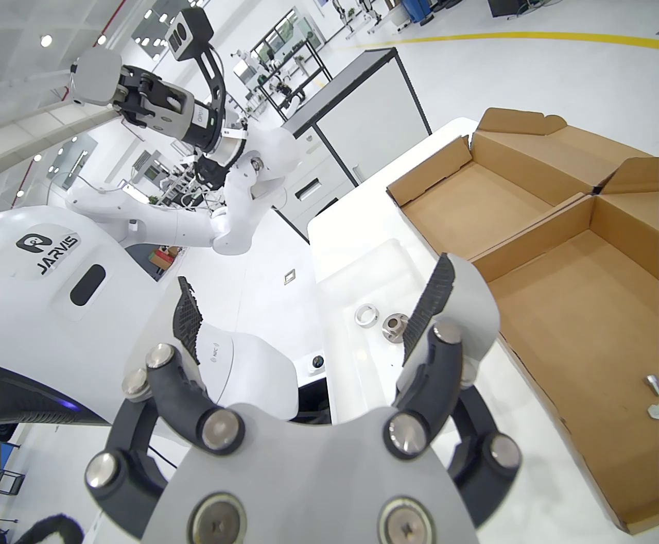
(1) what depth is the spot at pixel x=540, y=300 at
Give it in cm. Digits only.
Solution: 33.0
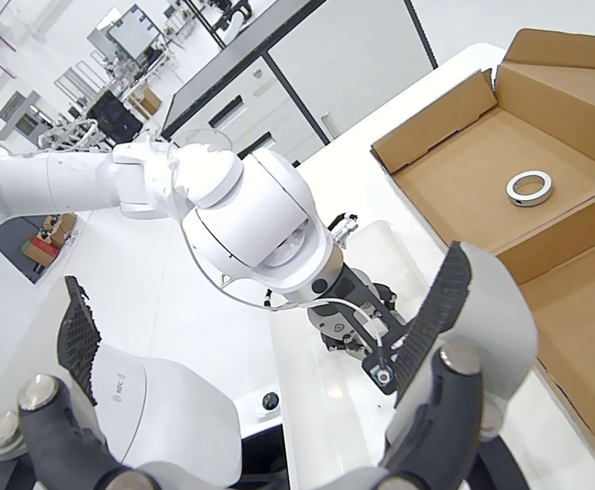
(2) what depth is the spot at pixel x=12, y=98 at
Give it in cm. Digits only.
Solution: 522.9
